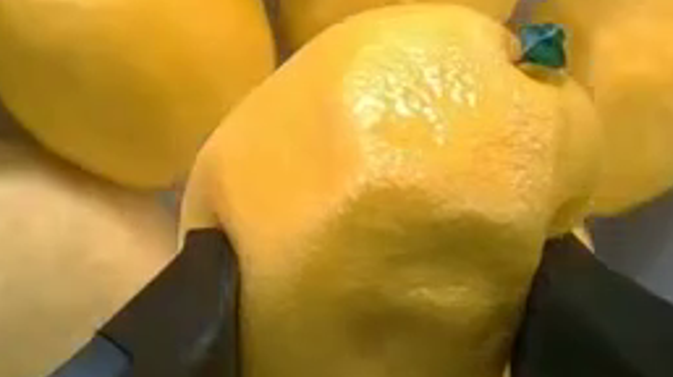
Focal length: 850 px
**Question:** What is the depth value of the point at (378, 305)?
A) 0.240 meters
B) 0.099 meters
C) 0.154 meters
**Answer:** B

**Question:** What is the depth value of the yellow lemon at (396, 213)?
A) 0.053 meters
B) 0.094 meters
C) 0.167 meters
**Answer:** B

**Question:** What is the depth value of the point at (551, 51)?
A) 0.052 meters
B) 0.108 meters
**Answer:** B

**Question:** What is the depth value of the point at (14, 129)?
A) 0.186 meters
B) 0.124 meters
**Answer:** A

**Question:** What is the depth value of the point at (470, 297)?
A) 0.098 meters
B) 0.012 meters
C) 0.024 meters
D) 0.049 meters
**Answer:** A

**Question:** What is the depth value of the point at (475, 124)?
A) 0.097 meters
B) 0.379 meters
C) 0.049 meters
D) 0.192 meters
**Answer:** A

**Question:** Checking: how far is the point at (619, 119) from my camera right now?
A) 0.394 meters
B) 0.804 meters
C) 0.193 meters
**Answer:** C

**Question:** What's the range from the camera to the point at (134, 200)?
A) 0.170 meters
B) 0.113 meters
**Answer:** A

